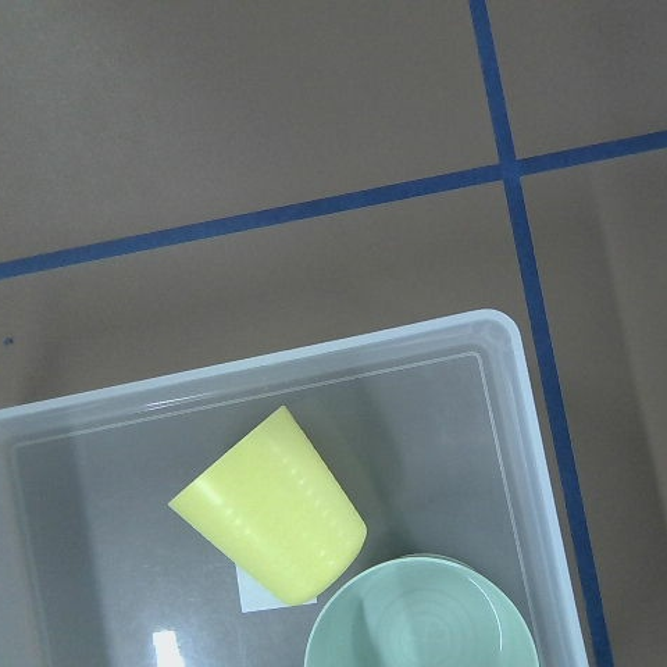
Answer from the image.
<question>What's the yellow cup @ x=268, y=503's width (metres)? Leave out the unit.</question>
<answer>0.088</answer>
